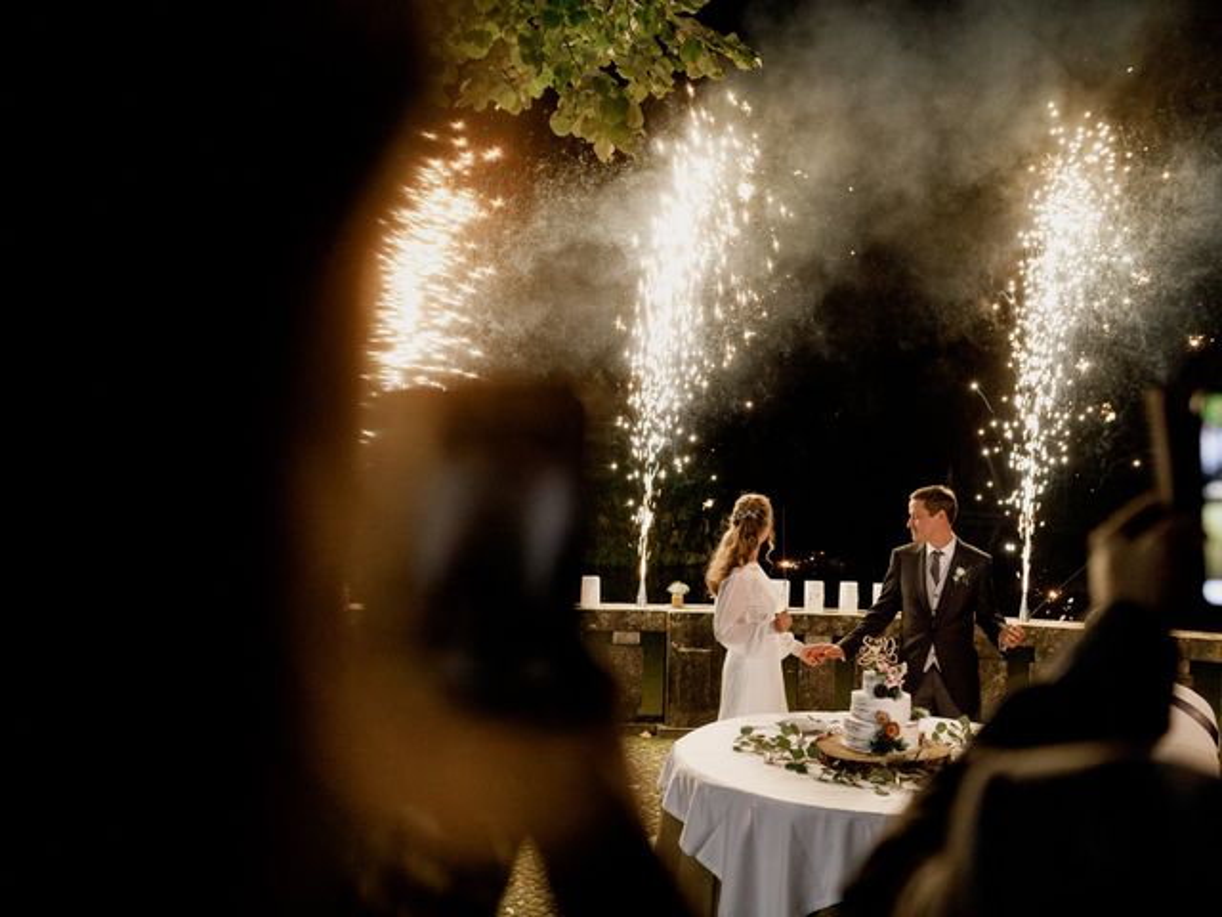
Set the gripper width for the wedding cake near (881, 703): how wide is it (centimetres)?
Approx. 21.8 cm.
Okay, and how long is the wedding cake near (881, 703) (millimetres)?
Approx. 408 mm.
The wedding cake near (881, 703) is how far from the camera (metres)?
Approx. 3.960 m.
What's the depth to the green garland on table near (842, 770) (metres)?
Approx. 3.783 m.
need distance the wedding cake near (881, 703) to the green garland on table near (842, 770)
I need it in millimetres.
Approx. 311 mm.
